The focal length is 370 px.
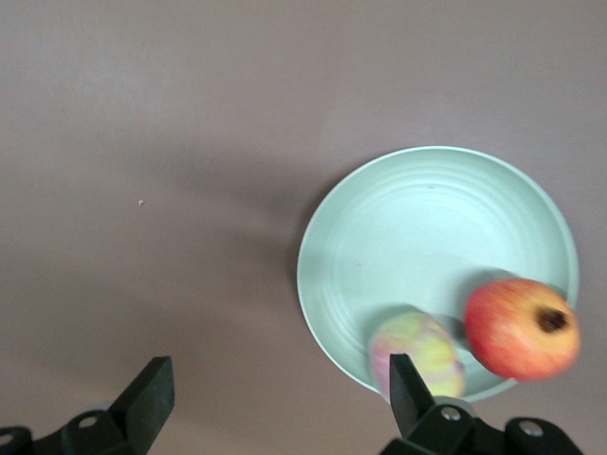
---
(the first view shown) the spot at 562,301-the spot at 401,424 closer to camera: the spot at 401,424
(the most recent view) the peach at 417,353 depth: 28.0 centimeters
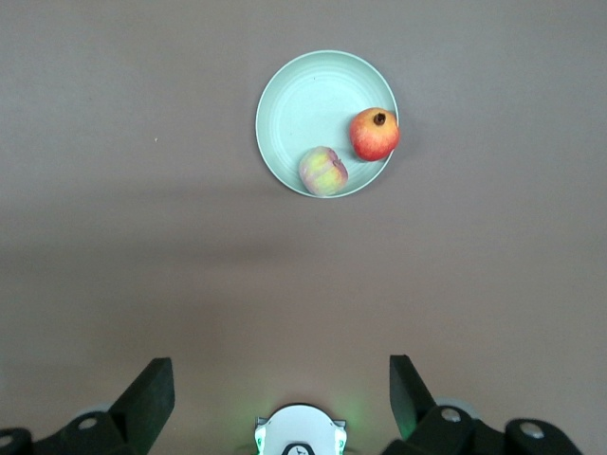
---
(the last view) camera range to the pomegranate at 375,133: 52.2 centimeters
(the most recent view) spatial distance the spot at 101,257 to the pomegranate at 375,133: 53.0 centimeters
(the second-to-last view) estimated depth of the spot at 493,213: 31.0 centimeters
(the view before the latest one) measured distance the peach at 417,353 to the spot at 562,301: 10.6 centimeters
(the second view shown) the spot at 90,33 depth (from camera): 57.1 centimeters
